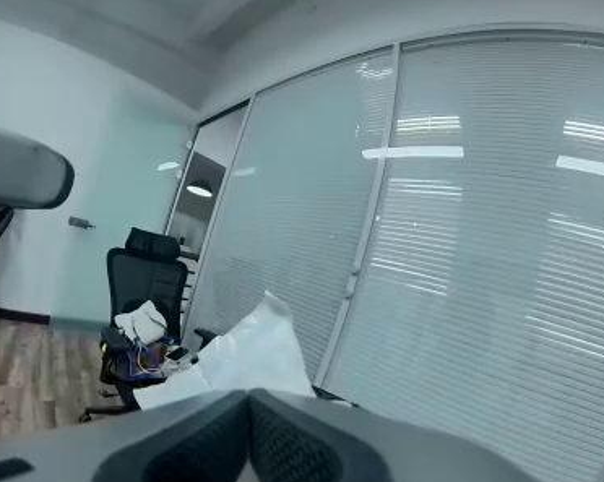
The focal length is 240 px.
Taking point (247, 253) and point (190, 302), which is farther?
point (190, 302)

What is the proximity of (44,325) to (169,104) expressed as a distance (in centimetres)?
249.3

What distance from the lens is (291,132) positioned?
1.424 metres

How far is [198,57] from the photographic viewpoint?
227.6 cm

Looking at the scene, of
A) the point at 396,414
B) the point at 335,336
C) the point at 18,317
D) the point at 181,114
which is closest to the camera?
the point at 396,414

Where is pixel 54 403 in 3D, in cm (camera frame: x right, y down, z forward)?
(-135.7, 91.1, 74.3)

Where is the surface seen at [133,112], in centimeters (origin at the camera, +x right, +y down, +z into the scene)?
(-151.9, -128.6, 186.1)

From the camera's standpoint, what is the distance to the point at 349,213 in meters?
1.067

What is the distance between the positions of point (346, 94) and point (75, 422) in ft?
7.568

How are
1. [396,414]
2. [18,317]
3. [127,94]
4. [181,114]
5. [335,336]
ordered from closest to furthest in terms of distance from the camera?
[396,414] < [335,336] < [18,317] < [127,94] < [181,114]

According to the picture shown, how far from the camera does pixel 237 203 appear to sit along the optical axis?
1536 millimetres

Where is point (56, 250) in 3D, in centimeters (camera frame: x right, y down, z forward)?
(-206.6, 2.5, 143.1)

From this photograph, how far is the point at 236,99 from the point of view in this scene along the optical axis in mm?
1922

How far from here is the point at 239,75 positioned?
6.634 ft

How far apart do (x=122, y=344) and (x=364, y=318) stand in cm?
96.3

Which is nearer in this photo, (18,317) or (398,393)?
(398,393)

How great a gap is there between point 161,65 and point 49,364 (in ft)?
9.578

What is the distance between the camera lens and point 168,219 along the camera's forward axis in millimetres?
2229

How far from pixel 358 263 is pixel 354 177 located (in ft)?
1.285

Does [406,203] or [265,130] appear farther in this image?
[265,130]

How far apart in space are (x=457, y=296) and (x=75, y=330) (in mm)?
2749

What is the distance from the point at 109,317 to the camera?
179.4cm

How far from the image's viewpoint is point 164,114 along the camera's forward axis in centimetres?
208.7
